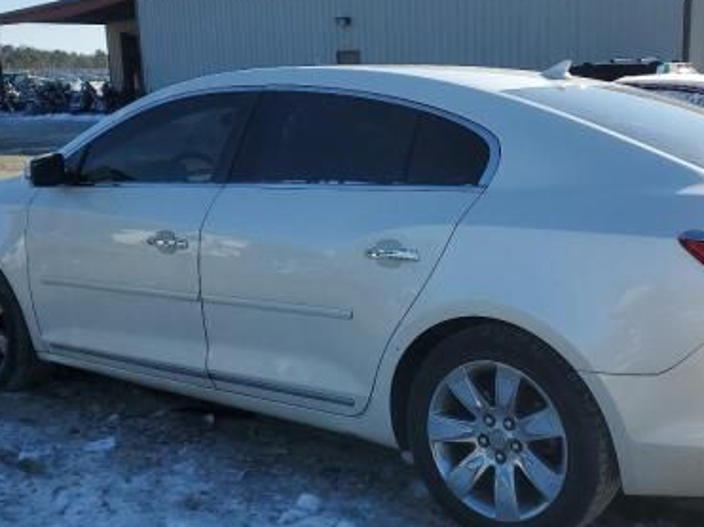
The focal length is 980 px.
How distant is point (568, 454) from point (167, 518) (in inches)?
60.1

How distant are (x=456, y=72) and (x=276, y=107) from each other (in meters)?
0.75

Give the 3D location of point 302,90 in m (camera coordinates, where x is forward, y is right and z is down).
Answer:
(3.97, -0.20, -0.70)

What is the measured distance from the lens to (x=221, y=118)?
4.21 meters

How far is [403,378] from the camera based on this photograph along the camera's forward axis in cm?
344

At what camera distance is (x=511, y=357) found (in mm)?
3082

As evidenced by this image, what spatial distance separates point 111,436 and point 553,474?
2.23 m

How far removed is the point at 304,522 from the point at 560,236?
1.43 meters

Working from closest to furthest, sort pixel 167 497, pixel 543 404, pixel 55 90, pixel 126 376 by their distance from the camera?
pixel 543 404, pixel 167 497, pixel 126 376, pixel 55 90

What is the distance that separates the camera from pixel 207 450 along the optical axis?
4.28 meters

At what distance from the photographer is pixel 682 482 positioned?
2892 millimetres

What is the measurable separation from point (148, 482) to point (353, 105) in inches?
67.4

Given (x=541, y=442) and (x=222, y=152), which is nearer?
(x=541, y=442)

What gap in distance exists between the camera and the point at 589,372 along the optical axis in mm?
2912

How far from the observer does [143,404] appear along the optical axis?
4.92m

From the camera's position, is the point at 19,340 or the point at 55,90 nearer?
the point at 19,340

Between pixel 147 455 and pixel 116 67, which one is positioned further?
pixel 116 67

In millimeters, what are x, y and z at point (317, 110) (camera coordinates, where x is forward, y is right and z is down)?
(3885, -133, -604)

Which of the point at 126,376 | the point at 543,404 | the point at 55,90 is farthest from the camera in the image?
the point at 55,90

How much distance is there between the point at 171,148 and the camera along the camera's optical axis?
4.39 metres

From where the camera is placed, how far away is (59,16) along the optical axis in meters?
35.7

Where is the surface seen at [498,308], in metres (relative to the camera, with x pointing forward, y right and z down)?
(3.07, 0.46, 0.14)

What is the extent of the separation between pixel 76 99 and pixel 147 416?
35.5 metres
